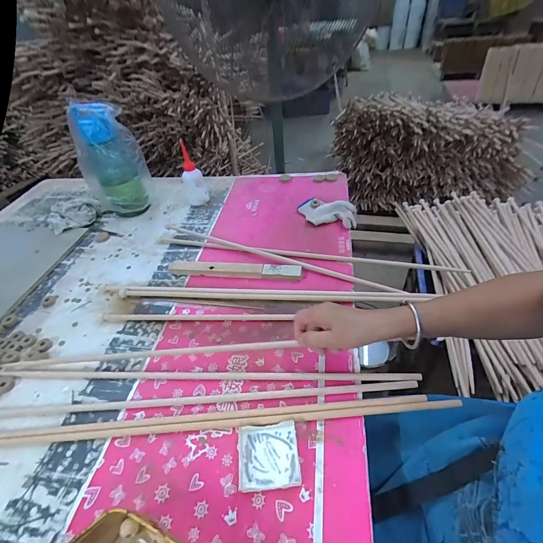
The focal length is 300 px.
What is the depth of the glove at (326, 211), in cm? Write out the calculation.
Edge pixels: (297, 209), (356, 216)
Actual size ≈ 15.4 cm
Size in the image = √((356 - 297)² + (216 - 209)²) = 59 px
Distance from the camera = focal length × actual size / size in the image = 300 × 15.4 / 59 = 78.3 cm
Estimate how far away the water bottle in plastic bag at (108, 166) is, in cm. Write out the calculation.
Edge pixels: (88, 102), (131, 216)
Actual size ≈ 32.5 cm
Size in the image = √((131 - 88)² + (216 - 102)²) = 122 px
Distance from the camera = focal length × actual size / size in the image = 300 × 32.5 / 122 = 79.9 cm
